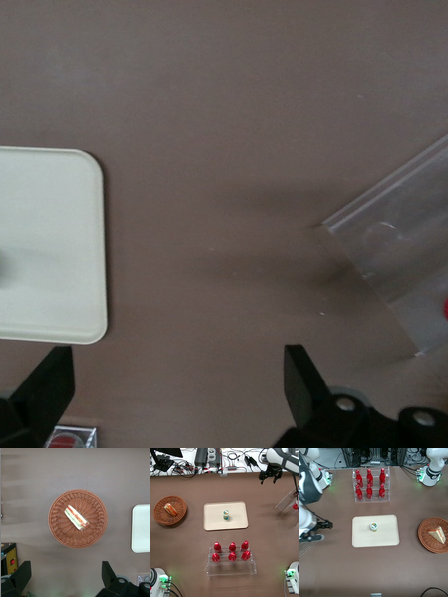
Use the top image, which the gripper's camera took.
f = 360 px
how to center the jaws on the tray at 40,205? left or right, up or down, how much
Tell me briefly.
19.9 cm to the left and 3.8 cm up, roughly.
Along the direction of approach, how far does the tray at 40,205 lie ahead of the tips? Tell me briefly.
30.8 cm or so.
